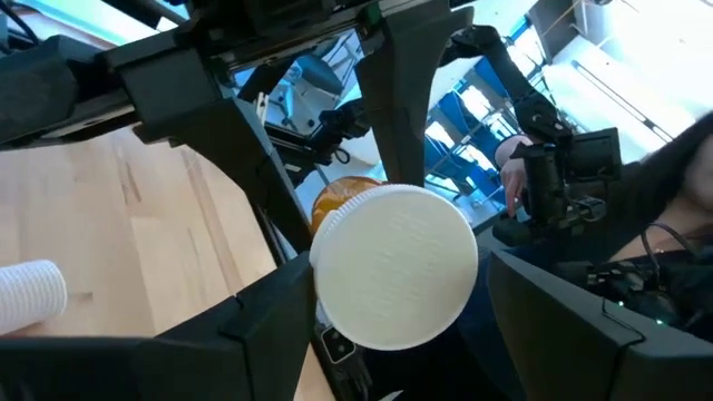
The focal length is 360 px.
How far is the point at (331, 74) to the white cap at (397, 265) in cm? -> 319.2 centimetres
From where the camera sits, does the white cap at (397, 265) lie nearer than the point at (37, 201)? -> Yep
Camera distance of the point at (65, 232) in cm? -> 35.3 centimetres
Tell me the distance between the point at (592, 87) and the point at (210, 137). Answer in cm. -> 481.7 centimetres
Need depth of the point at (210, 137) from the camera. Answer in cm. -> 11.3 centimetres
